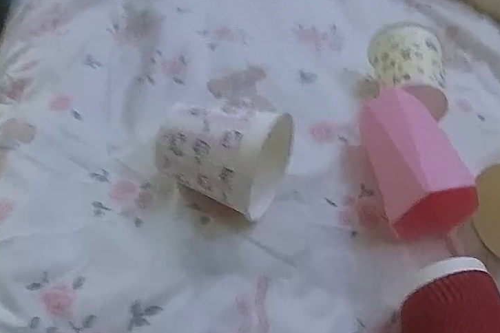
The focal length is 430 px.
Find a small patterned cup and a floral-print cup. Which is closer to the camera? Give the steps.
Small patterned cup: at (408, 60), depth ~ 30.0 cm
Floral-print cup: at (222, 156), depth ~ 24.1 cm
Comparison: 24.1 < 30.0
Answer: floral-print cup
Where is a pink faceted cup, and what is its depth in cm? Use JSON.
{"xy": [414, 163], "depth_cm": 24.7}
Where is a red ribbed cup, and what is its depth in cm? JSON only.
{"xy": [477, 324], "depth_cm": 18.6}
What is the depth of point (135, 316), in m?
0.243
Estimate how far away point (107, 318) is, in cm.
24.2
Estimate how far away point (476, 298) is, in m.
0.196
